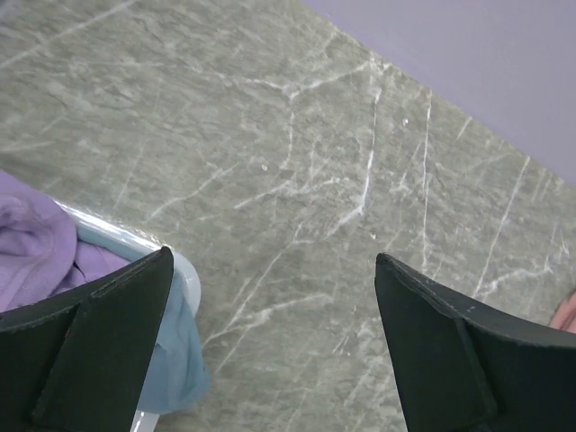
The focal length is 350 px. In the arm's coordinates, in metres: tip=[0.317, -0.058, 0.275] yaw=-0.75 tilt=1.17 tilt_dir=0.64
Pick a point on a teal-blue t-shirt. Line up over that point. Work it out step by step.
Teal-blue t-shirt: pixel (175, 351)
Going straight down, the gripper lands at: (204, 283)
Offset right in the image ≈ -0.020 m
Offset up in the image ≈ -0.050 m
Image right, in the arm's axes = (cos(yaw), sin(yaw)) = (cos(-0.75), sin(-0.75)) = (0.732, -0.682)
Image up, in the arm's axes = (-sin(yaw), cos(yaw)) = (0.682, 0.732)
Move = offset right · image right + offset up · image up = -0.020 · (0.732, -0.682) + (-0.050) · (0.682, 0.732) = (-0.049, -0.023) m
New position = tip + move = (0.317, -0.058) + (-0.049, -0.023) = (0.268, -0.081) m
Length of the move = √((-0.049)² + (-0.023)²) = 0.054 m
Lined up before the move (within 0.02 m)? 0.054 ≥ 0.02, so no
